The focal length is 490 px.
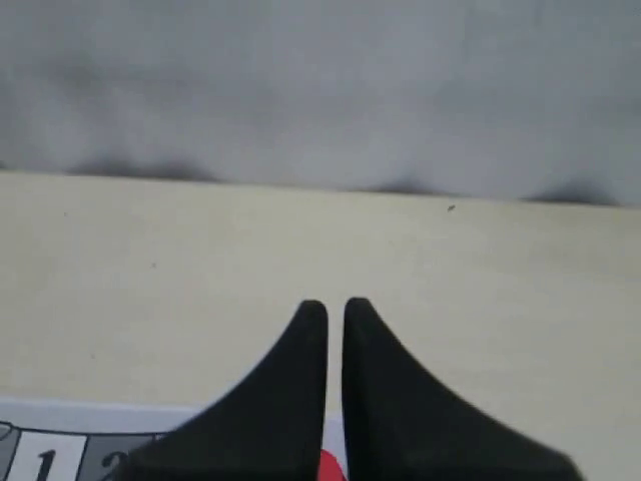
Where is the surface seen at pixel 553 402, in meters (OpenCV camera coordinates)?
(0.176, 0.137, 0.376)

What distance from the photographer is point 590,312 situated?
417 millimetres

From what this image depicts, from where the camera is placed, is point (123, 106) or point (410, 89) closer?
point (410, 89)

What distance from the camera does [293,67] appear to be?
1.190ft

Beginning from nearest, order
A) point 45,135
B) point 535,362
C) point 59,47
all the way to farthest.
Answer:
point 59,47, point 535,362, point 45,135

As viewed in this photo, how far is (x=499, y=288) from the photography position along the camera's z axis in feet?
1.39

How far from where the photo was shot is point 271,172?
463 mm

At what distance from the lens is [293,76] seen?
37.0 cm

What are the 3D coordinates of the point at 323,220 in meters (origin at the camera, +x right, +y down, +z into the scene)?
(0.003, 0.000, 0.455)

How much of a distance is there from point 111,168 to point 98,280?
0.12m

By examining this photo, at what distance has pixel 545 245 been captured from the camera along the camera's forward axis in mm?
451

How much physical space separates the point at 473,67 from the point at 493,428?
13.23 inches

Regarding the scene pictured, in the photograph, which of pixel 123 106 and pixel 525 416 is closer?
pixel 525 416

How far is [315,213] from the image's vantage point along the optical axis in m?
0.46

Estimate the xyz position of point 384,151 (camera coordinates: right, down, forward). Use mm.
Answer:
(57, -61, 435)

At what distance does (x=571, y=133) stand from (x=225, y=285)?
314 millimetres

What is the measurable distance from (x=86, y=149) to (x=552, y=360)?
43.5cm

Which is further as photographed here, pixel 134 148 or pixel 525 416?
pixel 134 148

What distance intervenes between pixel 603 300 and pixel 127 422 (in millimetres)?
392

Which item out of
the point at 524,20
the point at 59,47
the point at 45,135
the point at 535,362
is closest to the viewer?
the point at 524,20

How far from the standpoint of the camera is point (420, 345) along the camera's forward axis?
0.40 metres

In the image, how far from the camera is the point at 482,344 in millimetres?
398

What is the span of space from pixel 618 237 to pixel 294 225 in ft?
0.98
